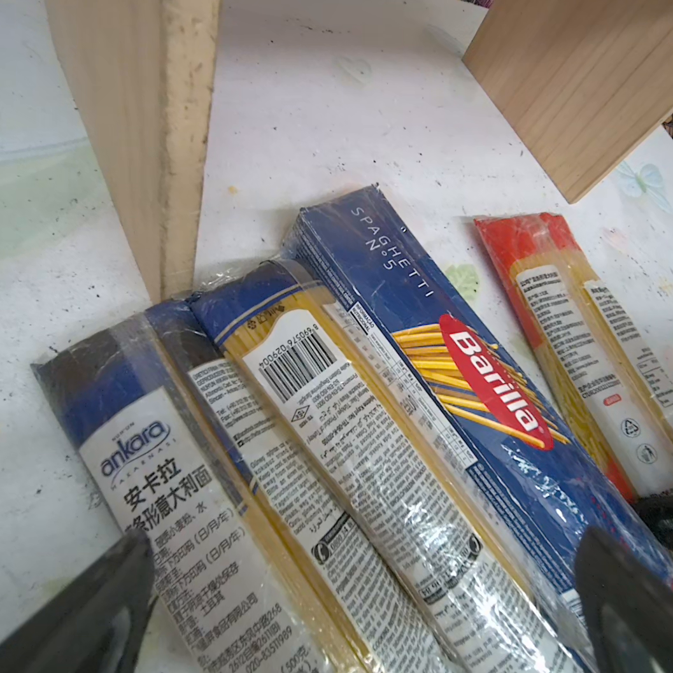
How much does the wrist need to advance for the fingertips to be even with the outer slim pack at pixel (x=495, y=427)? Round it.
4 inches along the approach axis.
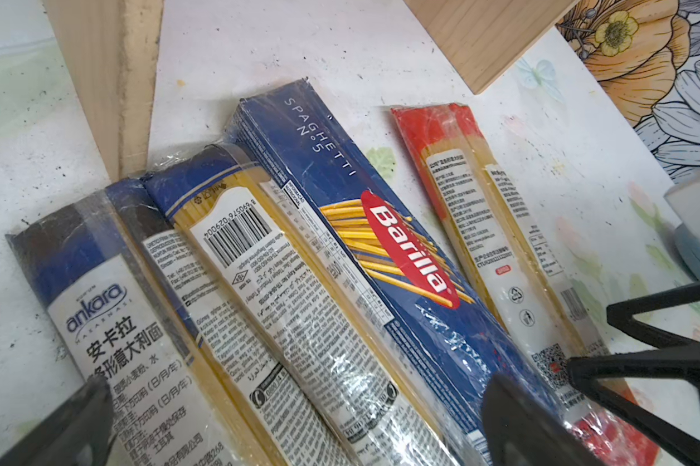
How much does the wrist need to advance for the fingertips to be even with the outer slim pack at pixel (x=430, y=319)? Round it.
4 inches along the approach axis.
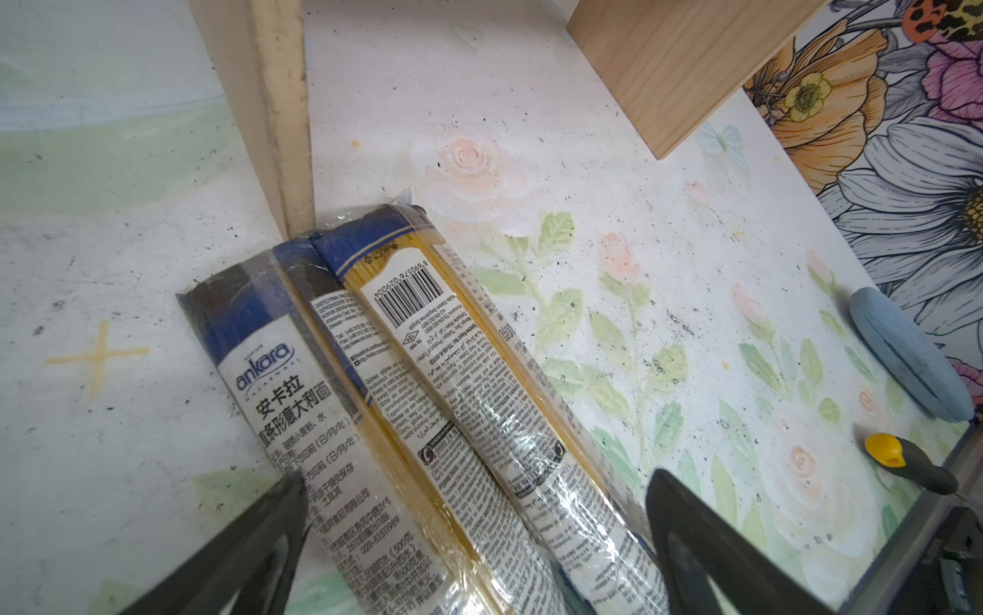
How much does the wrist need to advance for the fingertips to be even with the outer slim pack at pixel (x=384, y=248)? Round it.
4 inches along the approach axis.
